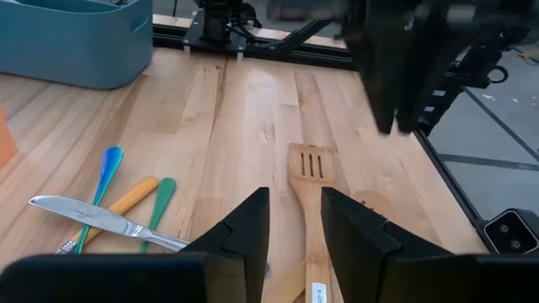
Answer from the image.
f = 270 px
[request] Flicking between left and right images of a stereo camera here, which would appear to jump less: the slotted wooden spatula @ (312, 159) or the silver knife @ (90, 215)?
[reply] the slotted wooden spatula
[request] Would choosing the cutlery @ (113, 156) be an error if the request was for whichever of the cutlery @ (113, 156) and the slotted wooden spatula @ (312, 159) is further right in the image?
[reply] yes
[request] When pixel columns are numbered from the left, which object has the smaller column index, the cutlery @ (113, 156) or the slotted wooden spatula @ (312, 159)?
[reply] the cutlery
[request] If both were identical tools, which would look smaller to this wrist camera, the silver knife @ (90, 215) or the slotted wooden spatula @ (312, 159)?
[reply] the slotted wooden spatula
